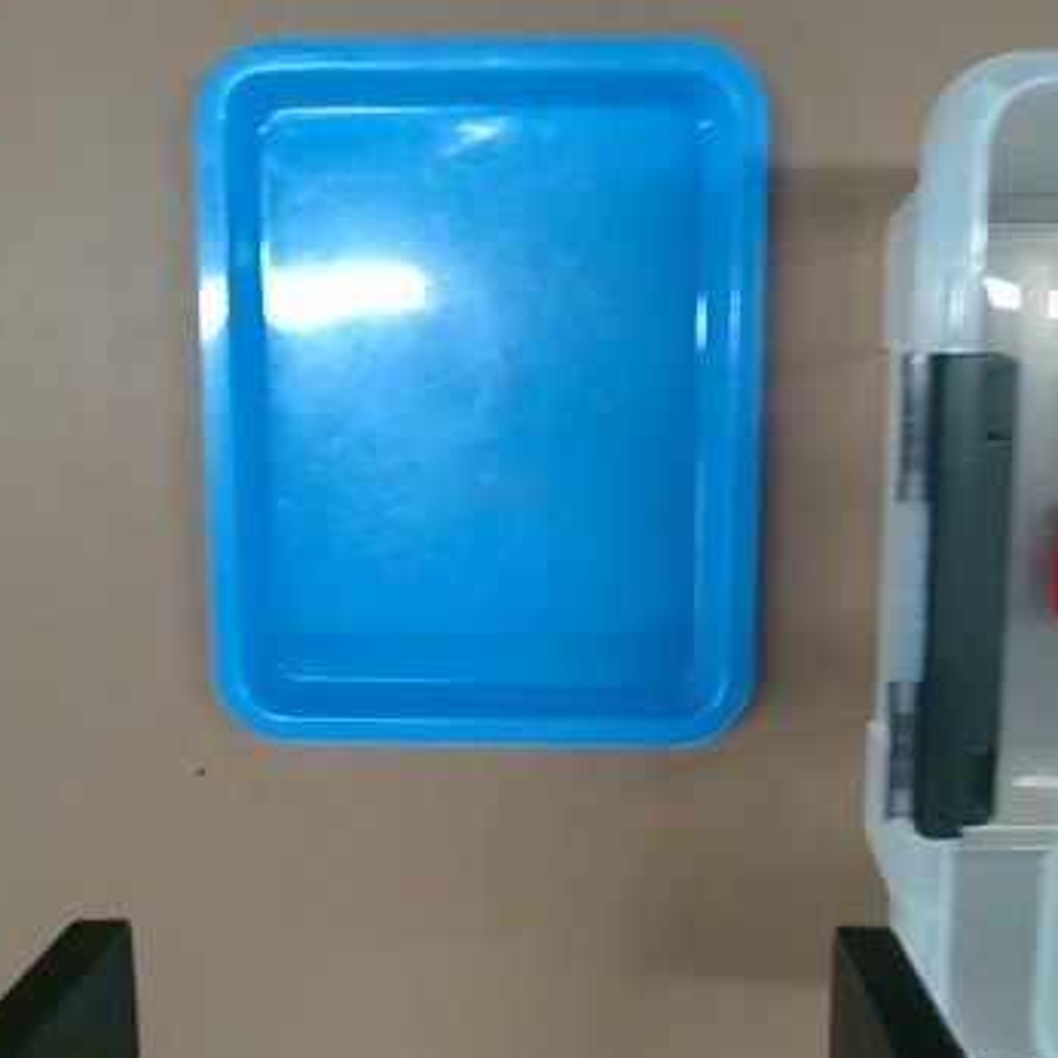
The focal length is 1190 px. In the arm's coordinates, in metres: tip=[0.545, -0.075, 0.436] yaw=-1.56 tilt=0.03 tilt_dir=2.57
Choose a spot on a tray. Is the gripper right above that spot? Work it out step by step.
Tray: at (481, 383)
Going straight down, the gripper lands at: (550, 574)
Gap right in the picture ≈ -0.032 m
Gap up in the picture ≈ 0.096 m
Picture right, in the arm's axes = (cos(yaw), sin(yaw)) = (cos(-1.56), sin(-1.56)) = (0.011, -1.000)
Picture up, in the arm's axes = (-sin(yaw), cos(yaw)) = (1.000, 0.011)
Move = gap right × picture right + gap up × picture up = -0.032 × (0.011, -1.000) + 0.096 × (1.000, 0.011) = (0.096, 0.033) m
Target = tip + move = (0.545, -0.075) + (0.096, 0.033) = (0.641, -0.042) m
Length of the move = √(0.096² + 0.033²) = 0.102 m
Lined up (within 0.02 m)? 0.102 ≥ 0.02, so no
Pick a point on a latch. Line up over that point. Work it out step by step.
Latch: at (961, 582)
Going straight down, the gripper lands at: (550, 574)
Gap right in the picture ≈ 0.151 m
Gap up in the picture ≈ 0.016 m
Picture right, in the arm's axes = (cos(yaw), sin(yaw)) = (cos(-1.56), sin(-1.56)) = (0.011, -1.000)
Picture up, in the arm's axes = (-sin(yaw), cos(yaw)) = (1.000, 0.011)
Move = gap right × picture right + gap up × picture up = 0.151 × (0.011, -1.000) + 0.016 × (1.000, 0.011) = (0.018, -0.151) m
Target = tip + move = (0.545, -0.075) + (0.018, -0.151) = (0.563, -0.226) m
Length of the move = √(0.018² + (-0.151)²) = 0.152 m
Lined up already (within 0.02 m)? 0.152 ≥ 0.02, so no
